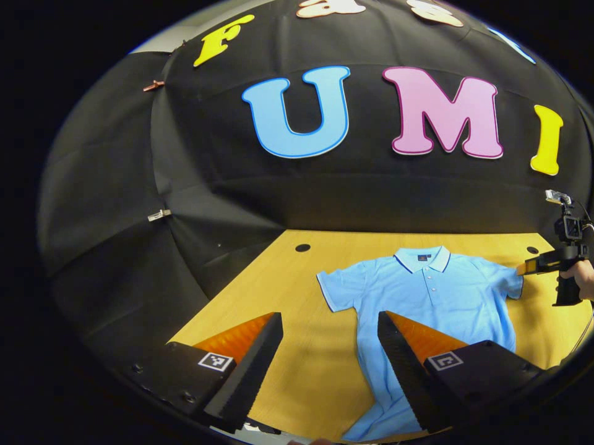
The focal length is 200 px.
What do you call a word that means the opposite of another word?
A word that means the opposite of another is called an antonym.

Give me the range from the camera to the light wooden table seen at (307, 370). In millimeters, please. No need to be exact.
242

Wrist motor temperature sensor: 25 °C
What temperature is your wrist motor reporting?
The wrist motor is reporting 25 °C.

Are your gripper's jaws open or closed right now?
Open

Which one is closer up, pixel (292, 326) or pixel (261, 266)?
pixel (292, 326)

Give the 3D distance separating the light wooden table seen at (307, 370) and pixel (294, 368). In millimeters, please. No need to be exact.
23

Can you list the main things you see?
Blue polo shirt, table, colourful letters, black backdrop, another gripper, a hand

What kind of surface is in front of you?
A yellowish wooden tabletop

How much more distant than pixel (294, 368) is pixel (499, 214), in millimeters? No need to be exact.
132

